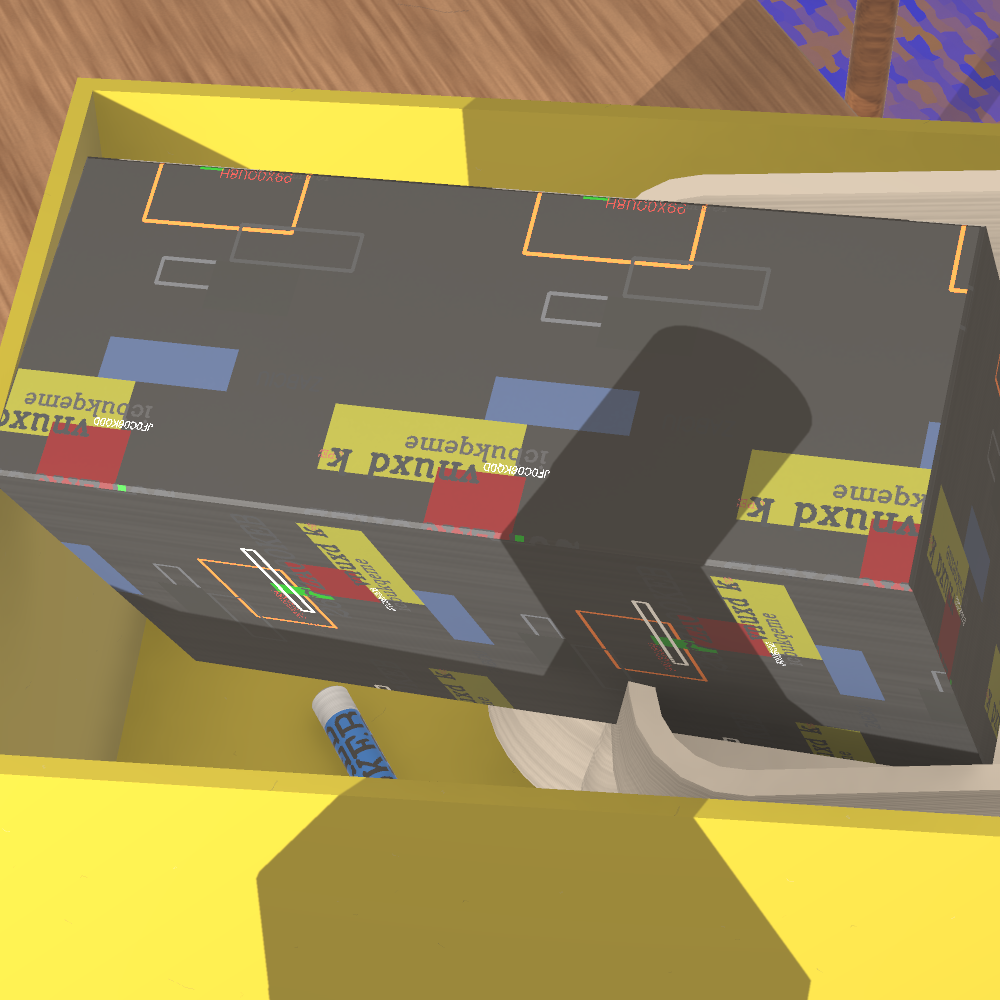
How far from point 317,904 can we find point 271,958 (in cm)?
2.3

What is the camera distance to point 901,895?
0.49m

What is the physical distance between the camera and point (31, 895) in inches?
20.13

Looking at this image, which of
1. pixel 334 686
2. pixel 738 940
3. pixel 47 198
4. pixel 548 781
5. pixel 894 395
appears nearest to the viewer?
pixel 894 395

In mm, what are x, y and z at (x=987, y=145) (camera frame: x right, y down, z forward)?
(112, -81, 607)

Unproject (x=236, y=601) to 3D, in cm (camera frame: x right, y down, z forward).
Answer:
(-5.2, 2.0, 52.3)

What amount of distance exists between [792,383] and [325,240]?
9.4 centimetres

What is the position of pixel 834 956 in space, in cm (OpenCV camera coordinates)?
(6.4, 8.8, 50.6)

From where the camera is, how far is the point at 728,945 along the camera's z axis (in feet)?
1.66

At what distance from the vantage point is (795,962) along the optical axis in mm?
509

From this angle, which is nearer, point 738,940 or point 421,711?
point 738,940

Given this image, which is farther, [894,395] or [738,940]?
[738,940]

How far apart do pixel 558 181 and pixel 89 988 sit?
219 mm

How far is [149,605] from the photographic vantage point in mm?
541

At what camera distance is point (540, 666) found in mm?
514

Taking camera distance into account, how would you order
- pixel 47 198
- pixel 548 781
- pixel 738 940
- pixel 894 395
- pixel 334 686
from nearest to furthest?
pixel 894 395 → pixel 738 940 → pixel 47 198 → pixel 548 781 → pixel 334 686

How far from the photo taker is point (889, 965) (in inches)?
19.97

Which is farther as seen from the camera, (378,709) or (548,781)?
(378,709)

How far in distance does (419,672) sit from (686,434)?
11.5 centimetres

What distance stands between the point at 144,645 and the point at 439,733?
86mm

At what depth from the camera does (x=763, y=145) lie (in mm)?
612

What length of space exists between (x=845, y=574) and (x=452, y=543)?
0.07 m

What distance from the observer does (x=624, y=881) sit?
49.3cm
